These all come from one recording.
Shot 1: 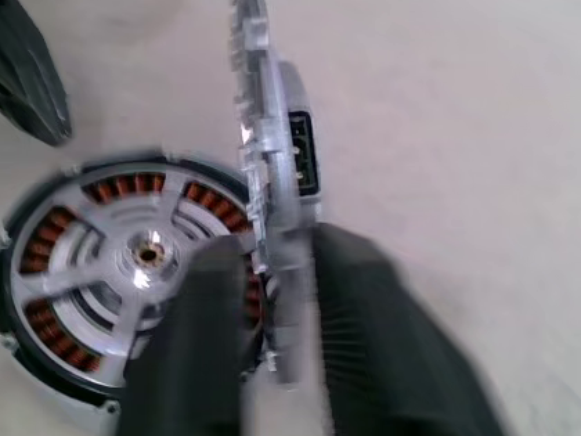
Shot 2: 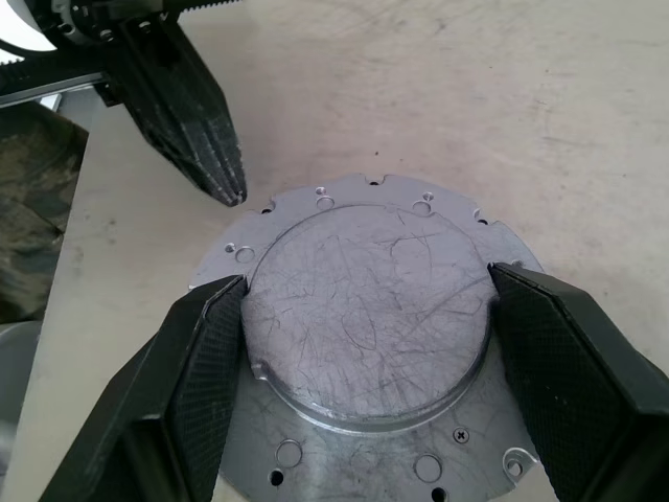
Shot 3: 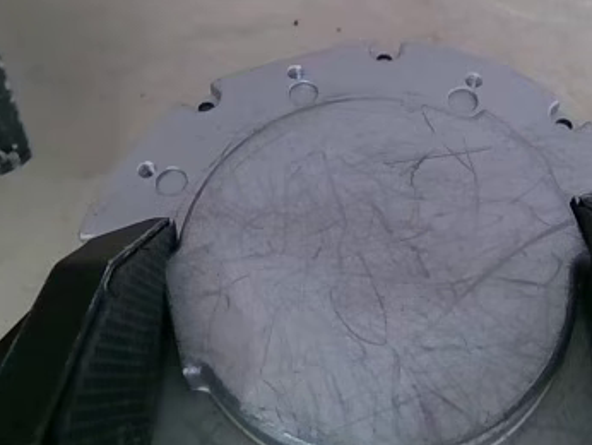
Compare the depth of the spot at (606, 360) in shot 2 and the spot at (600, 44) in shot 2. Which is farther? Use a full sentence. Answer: Of the spot at (606, 360) in shot 2 and the spot at (600, 44) in shot 2, the camera is farther from the spot at (600, 44) in shot 2.
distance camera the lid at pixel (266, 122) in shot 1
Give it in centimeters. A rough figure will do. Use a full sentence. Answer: The lid at pixel (266, 122) in shot 1 sits 10 centimeters from the camera.
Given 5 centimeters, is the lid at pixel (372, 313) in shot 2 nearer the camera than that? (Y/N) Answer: N.
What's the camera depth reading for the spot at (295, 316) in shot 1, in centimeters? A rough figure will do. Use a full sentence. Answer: The estimated depth of the spot at (295, 316) in shot 1 from the camera is 10 centimeters.
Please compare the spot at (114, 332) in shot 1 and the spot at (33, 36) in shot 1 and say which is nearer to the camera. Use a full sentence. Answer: Weighing the spot at (114, 332) in shot 1 against the spot at (33, 36) in shot 1 for camera distance, the nearer is the spot at (114, 332) in shot 1.
